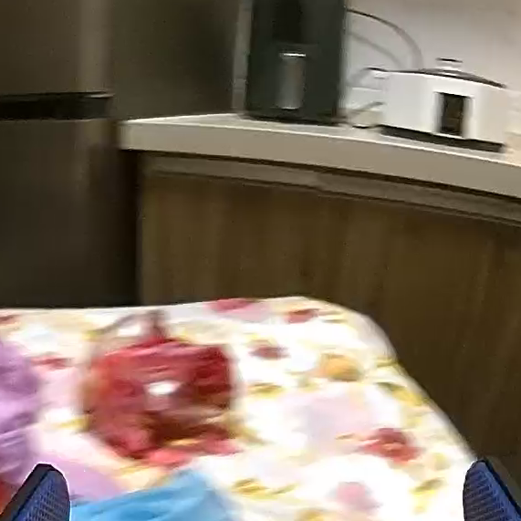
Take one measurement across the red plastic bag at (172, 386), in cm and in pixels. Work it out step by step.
Real size ≈ 9.3 cm
Edge pixels: (82, 386), (233, 386)
Apparent size = 233 − 82 = 151 px
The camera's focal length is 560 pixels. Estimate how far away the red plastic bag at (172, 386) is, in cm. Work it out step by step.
Depth = focal length × real size / apparent size = 560 × 9.3 / 151 = 34.5 cm
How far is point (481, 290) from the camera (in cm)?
85.3
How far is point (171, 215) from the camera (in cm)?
96.2
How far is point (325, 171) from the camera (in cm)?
85.9
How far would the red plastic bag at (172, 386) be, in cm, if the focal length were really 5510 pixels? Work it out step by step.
Depth = focal length × real size / apparent size = 5510 × 9.3 / 151 = 339.4 cm
